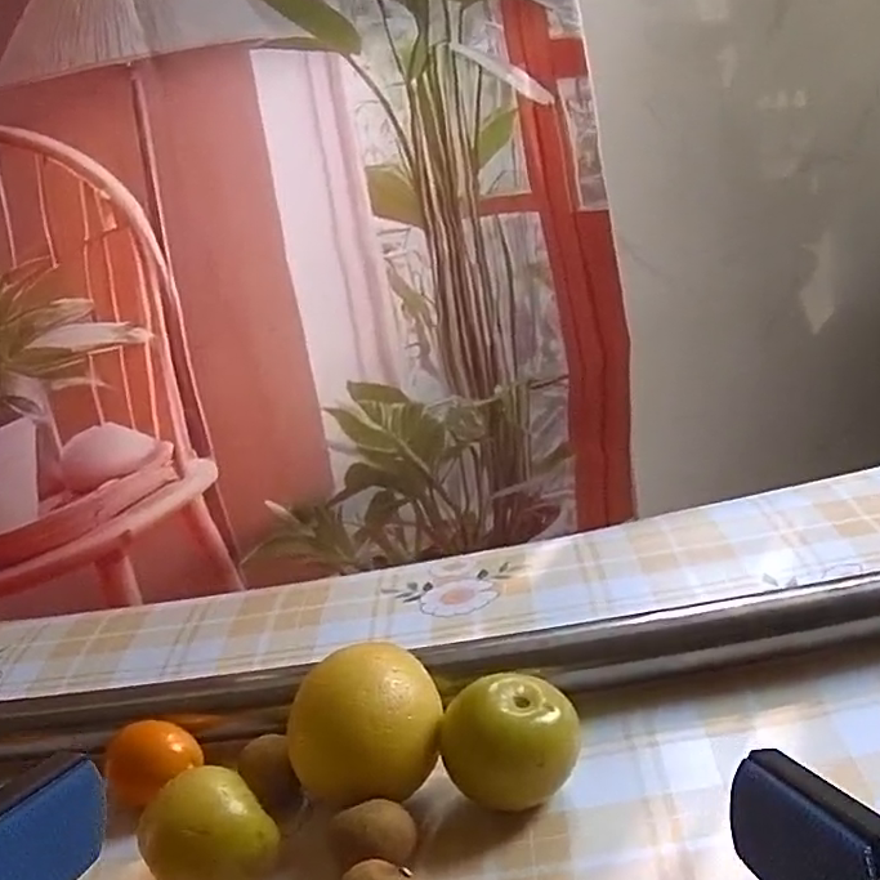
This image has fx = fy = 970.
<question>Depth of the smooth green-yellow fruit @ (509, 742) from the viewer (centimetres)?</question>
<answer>Somewhere near 30.7 cm.</answer>
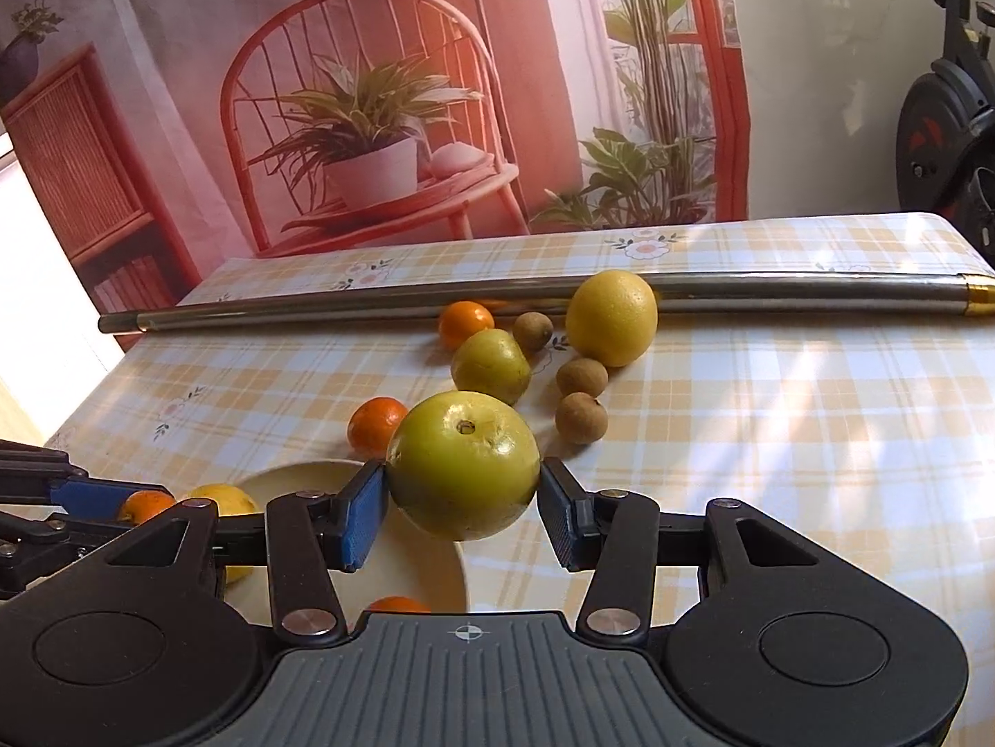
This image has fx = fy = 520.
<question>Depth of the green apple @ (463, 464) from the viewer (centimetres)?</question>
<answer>Somewhere near 12.9 cm.</answer>
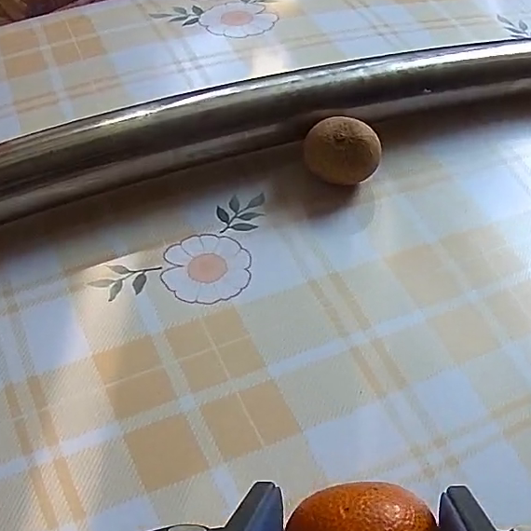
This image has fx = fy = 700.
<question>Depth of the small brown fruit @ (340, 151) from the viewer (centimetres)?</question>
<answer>Somewhere near 24.4 cm.</answer>
